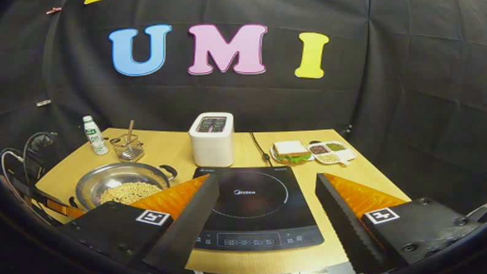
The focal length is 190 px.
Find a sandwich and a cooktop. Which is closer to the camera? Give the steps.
Sandwich: pixel (291, 153), depth ≈ 60.1 cm
Cooktop: pixel (261, 220), depth ≈ 33.5 cm
Depths: 33.5 < 60.1
Answer: cooktop
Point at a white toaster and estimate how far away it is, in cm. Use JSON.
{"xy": [212, 130], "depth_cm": 55.7}
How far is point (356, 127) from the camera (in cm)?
112.3
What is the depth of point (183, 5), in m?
0.72
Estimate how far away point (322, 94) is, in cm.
104.6
